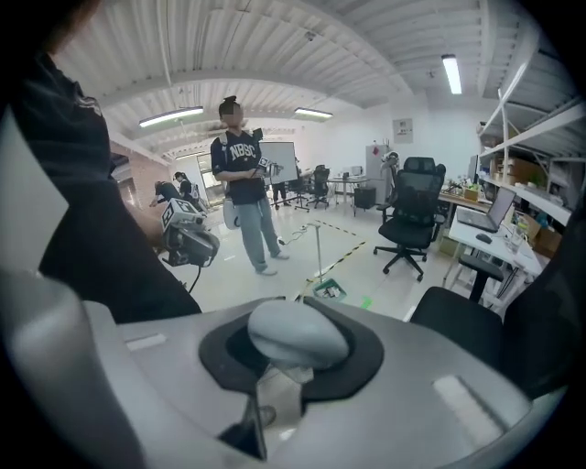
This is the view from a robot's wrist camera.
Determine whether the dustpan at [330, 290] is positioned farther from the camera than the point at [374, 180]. no
